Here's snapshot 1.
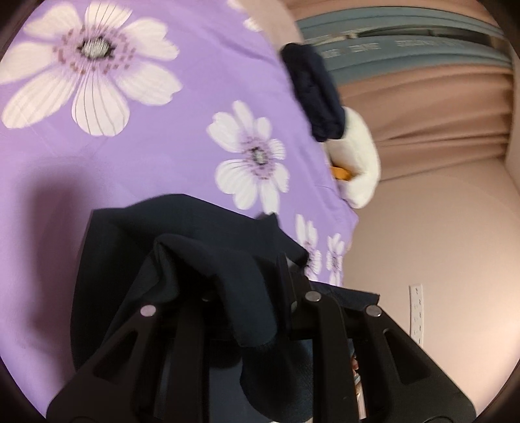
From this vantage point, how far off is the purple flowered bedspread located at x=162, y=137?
About 20 cm
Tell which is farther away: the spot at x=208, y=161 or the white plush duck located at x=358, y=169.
The white plush duck located at x=358, y=169
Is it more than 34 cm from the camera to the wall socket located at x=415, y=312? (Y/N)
Y
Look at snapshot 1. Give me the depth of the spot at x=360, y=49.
About 78 cm
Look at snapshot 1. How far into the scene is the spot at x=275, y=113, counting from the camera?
About 46 cm
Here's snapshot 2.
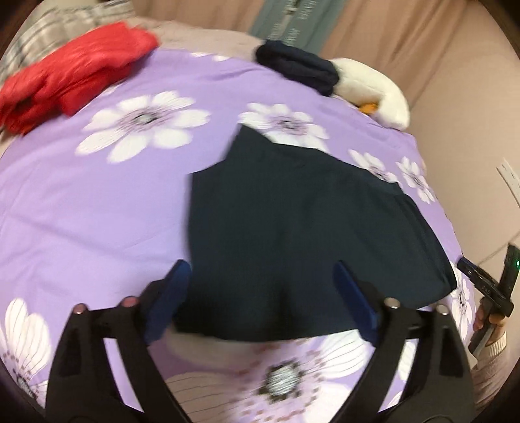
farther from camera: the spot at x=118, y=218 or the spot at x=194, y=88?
The spot at x=194, y=88
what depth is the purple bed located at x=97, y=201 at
About 19 cm
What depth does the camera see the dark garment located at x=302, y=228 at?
About 24 cm
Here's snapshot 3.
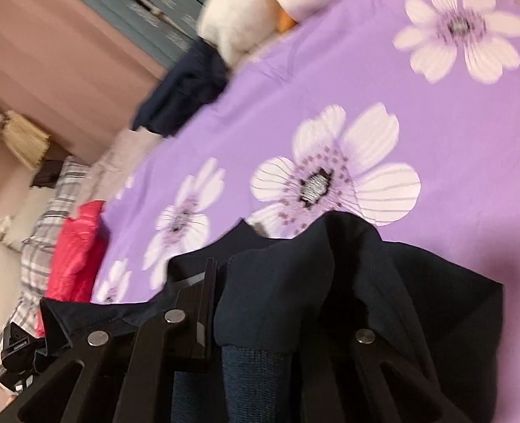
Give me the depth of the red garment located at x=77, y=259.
About 68 cm
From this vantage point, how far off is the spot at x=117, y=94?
About 117 cm
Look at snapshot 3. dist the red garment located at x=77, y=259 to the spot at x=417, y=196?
About 90 cm
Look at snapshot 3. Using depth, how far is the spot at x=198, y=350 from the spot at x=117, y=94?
About 152 cm
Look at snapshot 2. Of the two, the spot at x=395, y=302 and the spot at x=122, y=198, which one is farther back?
The spot at x=122, y=198
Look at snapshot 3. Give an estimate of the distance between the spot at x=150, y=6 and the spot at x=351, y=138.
About 122 cm
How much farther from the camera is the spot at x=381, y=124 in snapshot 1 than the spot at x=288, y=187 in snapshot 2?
84 cm
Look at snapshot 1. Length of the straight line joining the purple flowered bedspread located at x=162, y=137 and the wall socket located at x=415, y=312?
About 142 cm
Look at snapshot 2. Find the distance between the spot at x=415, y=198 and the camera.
About 52 cm
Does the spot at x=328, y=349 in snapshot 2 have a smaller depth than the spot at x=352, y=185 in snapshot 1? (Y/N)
Y
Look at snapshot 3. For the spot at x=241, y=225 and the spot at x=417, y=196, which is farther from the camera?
The spot at x=241, y=225
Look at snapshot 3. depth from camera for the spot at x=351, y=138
About 28 cm
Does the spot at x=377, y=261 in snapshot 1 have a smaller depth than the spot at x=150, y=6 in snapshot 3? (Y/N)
N
